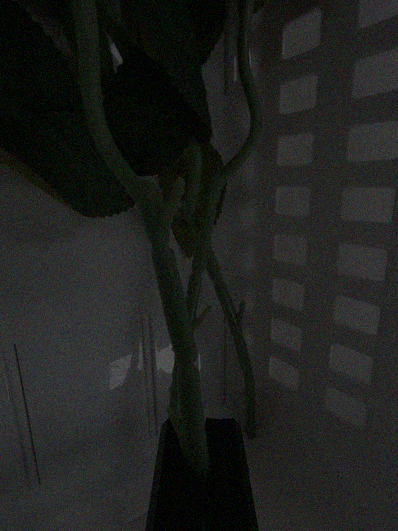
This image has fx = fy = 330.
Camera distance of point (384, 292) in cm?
14.6
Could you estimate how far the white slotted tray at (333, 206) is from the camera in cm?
15.9
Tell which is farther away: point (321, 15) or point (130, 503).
point (130, 503)
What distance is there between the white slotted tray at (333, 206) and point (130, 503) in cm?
19.3
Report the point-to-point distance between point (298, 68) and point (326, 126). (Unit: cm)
3.4
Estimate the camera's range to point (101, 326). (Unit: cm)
16.0
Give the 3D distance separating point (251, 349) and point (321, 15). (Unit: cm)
18.5
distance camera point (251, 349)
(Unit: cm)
21.8
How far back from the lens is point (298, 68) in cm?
16.0
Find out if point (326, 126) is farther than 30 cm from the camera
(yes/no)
no
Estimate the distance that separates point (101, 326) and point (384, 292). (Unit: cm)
13.3
